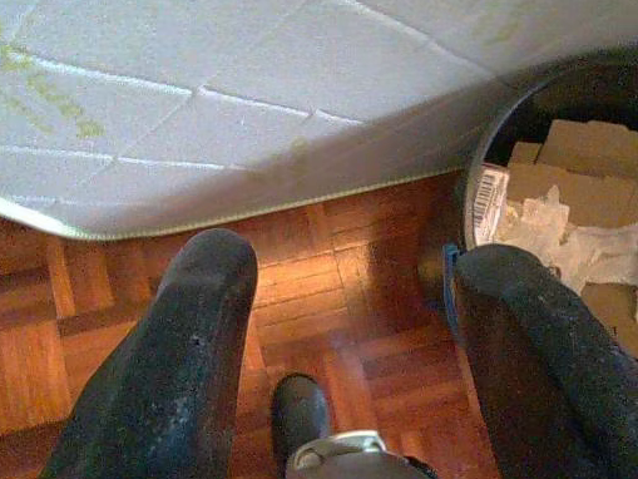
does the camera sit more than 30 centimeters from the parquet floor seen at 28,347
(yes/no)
yes
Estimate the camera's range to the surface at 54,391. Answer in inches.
The surface at 54,391 lies at roughly 24.8 inches from the camera.
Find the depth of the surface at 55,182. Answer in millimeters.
The estimated depth of the surface at 55,182 from the camera is 421 millimeters.
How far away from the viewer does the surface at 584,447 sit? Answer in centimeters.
The surface at 584,447 has a depth from the camera of 6.1 centimeters.
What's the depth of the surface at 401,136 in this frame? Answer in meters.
Relative to the camera, the surface at 401,136 sits at a depth of 0.490 meters.
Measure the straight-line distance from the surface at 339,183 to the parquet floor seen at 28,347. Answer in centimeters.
Between the surface at 339,183 and the parquet floor seen at 28,347, the distance is 44.5 centimeters.
